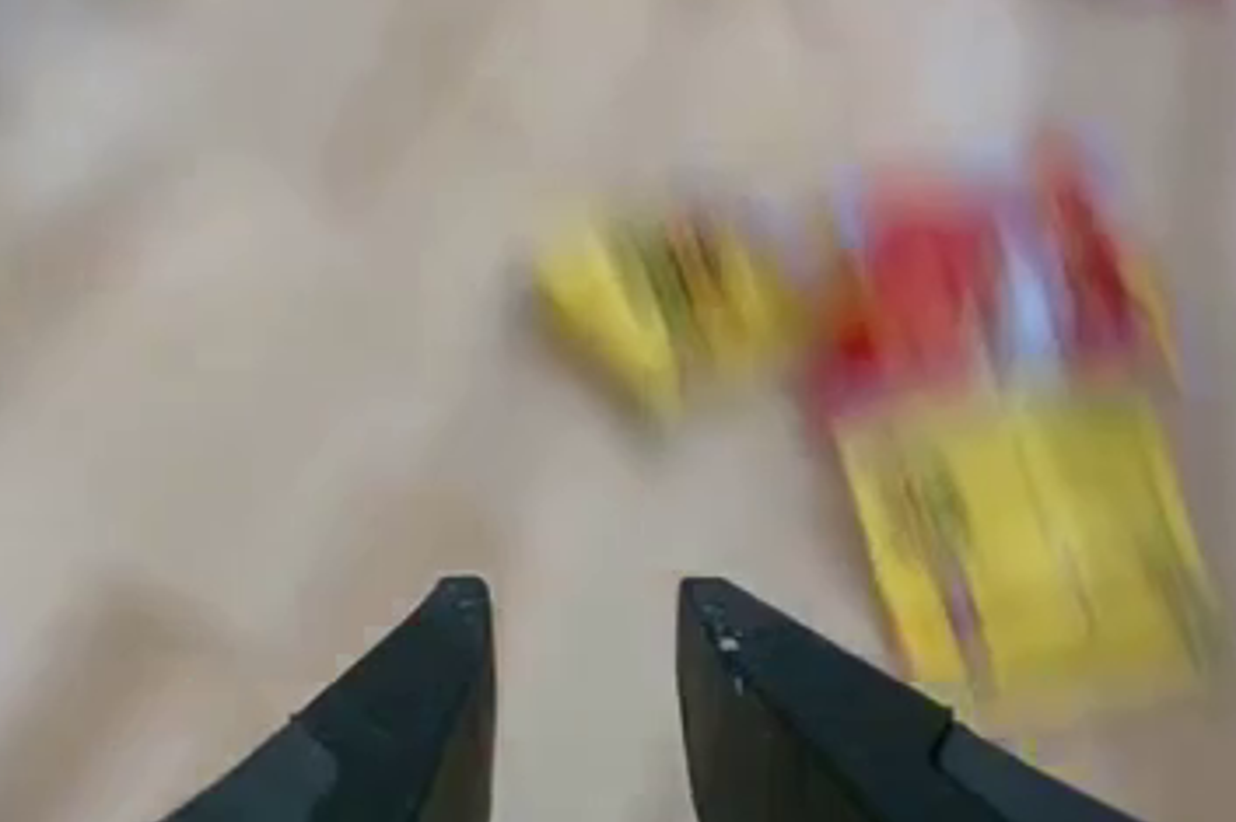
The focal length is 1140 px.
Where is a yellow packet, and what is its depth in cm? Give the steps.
Pixel: (1041, 571)
Edges: (992, 395), (1078, 713)
Size in the image = √((1078 − 992)² + (713 − 395)²) = 329 px
Real size ≈ 7.4 cm
Depth = focal length × real size ÷ size in the image = 1140 × 7.4 ÷ 329 = 25.6 cm
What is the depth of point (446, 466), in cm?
27.7
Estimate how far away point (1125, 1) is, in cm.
39.9
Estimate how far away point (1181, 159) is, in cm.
35.4
